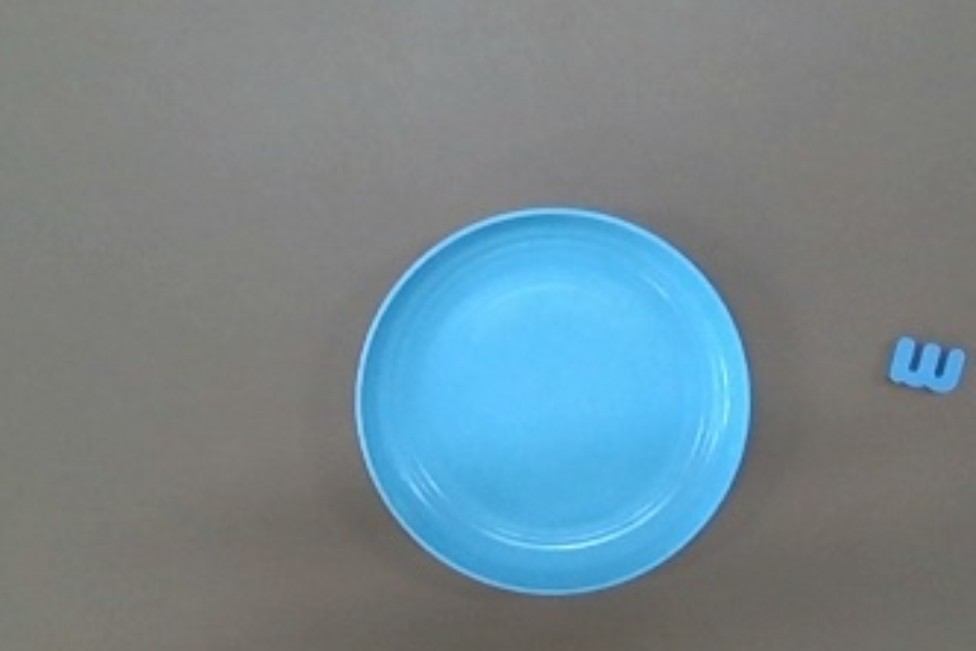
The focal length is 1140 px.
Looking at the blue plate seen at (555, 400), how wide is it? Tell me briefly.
The true width of the blue plate seen at (555, 400) is 19.7 centimetres.
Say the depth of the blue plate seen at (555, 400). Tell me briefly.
The distance between the lens and the blue plate seen at (555, 400) is 58.6 centimetres.
